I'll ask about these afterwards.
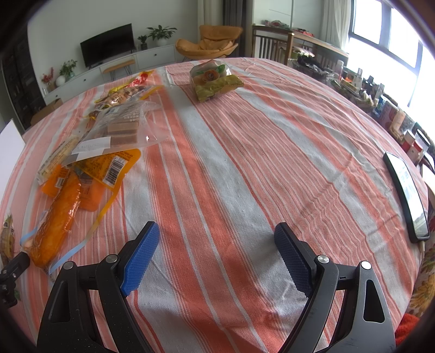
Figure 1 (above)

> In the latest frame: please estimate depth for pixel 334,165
0.161 m
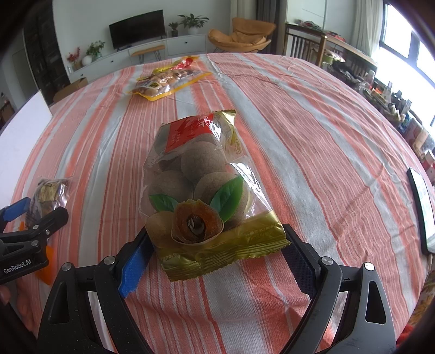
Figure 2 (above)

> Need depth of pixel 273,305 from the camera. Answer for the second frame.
0.085 m
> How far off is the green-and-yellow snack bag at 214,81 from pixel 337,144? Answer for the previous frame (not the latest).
0.200 m
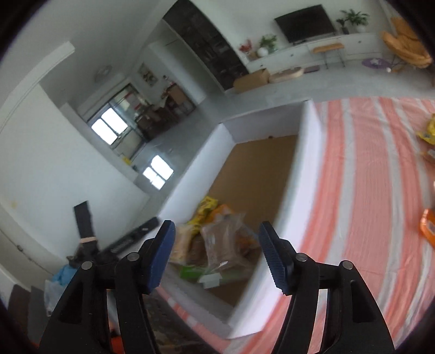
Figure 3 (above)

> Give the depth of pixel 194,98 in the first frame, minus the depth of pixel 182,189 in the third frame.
-0.184 m
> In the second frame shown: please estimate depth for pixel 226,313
0.084 m
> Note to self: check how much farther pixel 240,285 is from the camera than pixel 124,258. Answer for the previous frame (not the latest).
0.025 m
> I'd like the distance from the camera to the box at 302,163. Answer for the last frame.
0.238 m
